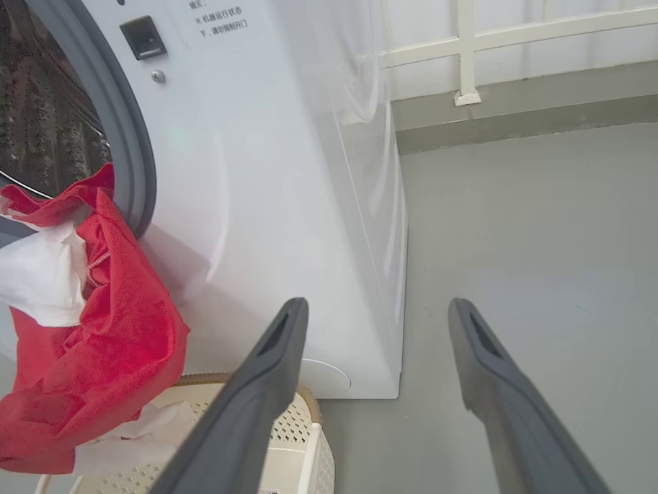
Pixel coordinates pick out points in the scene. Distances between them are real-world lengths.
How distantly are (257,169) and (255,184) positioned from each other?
1.3 centimetres

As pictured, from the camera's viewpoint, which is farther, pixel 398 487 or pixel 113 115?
pixel 398 487

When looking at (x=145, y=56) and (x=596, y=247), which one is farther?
(x=596, y=247)

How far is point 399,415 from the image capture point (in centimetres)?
42.6

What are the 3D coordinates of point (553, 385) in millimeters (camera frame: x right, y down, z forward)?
(270, 168, 394)

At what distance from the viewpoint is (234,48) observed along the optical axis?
7.61 inches

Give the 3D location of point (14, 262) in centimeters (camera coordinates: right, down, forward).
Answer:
(-28.0, 1.4, 33.6)

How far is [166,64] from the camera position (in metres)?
0.224

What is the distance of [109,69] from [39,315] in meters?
0.223

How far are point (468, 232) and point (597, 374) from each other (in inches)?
12.12

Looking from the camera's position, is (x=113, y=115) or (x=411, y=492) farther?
(x=411, y=492)

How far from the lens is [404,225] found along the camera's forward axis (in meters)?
0.598

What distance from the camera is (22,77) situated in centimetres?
49.6

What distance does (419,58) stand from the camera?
2.673 ft

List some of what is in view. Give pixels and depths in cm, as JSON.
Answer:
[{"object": "washing machine", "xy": [280, 173], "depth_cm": 23.9}]

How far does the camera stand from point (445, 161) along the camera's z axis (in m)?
0.831

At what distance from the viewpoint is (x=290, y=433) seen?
1.376 feet

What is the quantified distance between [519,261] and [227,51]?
526 millimetres
